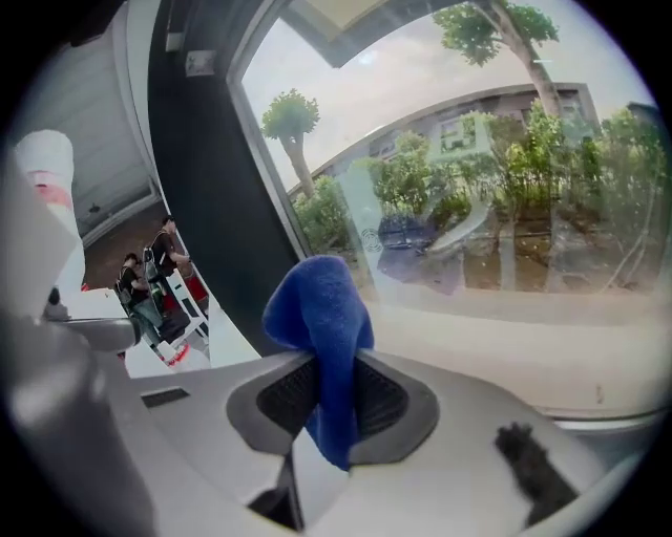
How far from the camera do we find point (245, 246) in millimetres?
194

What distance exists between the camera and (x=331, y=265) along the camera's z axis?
0.357 feet

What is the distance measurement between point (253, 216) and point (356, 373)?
20.8cm

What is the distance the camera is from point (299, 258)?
0.735 ft

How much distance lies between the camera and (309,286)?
10.2 centimetres

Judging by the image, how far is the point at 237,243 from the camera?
0.190 m

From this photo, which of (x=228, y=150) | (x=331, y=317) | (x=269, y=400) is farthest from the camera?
(x=228, y=150)

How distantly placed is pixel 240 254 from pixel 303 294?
147 millimetres

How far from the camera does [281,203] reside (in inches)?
7.96

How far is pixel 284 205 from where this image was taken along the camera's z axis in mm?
204

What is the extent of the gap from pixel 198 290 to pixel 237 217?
308.5cm

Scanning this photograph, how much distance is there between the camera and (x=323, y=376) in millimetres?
85

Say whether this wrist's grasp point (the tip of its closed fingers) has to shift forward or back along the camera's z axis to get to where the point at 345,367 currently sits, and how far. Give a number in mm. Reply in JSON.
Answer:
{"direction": "back", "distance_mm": 22}

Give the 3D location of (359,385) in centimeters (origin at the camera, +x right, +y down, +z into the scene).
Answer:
(1.3, 7.0, 8.2)

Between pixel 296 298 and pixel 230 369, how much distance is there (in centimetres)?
5.8

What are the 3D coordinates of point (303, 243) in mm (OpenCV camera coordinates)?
(-49, -36, 227)

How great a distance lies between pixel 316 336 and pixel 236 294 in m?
0.173

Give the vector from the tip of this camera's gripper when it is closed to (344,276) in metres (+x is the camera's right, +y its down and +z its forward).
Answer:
(0.012, -0.048, 0.002)

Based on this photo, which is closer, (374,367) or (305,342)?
(374,367)

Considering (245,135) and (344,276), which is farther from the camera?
(245,135)

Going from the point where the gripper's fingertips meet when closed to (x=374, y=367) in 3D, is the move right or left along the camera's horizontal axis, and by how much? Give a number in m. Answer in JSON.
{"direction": "right", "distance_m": 0.025}

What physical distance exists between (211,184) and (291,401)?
24.2 centimetres

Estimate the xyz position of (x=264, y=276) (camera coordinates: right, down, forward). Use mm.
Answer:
(-104, 11, 212)

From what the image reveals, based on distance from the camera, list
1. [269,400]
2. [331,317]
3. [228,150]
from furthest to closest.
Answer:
[228,150]
[331,317]
[269,400]

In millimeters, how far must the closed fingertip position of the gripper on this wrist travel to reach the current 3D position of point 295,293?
42

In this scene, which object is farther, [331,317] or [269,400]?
[331,317]

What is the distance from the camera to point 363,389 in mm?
77
